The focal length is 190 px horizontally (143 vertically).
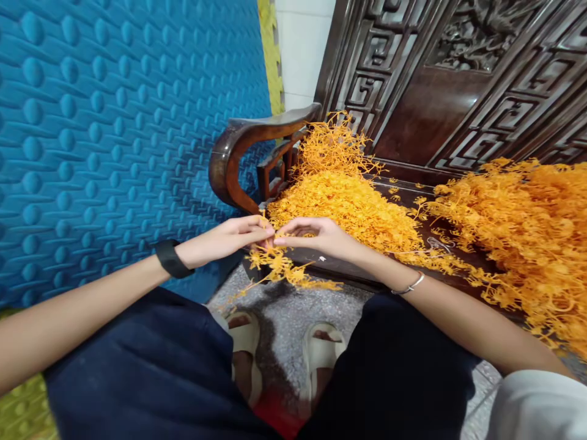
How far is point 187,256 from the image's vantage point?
0.199m

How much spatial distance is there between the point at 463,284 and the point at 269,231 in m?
0.407

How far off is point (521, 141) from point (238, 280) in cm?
97.3

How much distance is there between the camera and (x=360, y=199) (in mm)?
422

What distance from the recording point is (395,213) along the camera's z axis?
41.0cm

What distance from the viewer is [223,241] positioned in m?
0.218

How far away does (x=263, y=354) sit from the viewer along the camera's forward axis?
20.61 inches

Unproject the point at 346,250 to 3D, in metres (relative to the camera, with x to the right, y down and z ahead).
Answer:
(0.065, 0.049, 0.232)

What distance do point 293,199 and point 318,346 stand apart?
1.593 feet

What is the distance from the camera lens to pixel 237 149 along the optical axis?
245 millimetres

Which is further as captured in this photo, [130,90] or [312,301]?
[312,301]

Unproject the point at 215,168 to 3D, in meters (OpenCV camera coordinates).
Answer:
(-0.093, -0.082, 0.236)

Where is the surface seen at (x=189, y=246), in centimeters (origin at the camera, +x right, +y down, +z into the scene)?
(-10.8, 3.6, 20.5)

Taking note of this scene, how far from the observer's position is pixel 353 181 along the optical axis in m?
0.442

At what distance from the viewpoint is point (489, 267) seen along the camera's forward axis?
39.4 cm

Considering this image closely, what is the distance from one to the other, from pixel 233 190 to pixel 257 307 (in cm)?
54.0

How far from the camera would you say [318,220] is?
256mm

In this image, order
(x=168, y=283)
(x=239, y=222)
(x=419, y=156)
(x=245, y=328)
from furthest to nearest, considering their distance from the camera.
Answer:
(x=419, y=156), (x=245, y=328), (x=168, y=283), (x=239, y=222)

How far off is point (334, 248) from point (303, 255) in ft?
0.545

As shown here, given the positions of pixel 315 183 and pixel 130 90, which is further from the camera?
pixel 315 183

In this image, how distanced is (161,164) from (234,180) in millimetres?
142

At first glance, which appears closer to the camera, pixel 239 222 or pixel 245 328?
pixel 239 222

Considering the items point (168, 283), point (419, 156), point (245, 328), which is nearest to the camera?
point (168, 283)
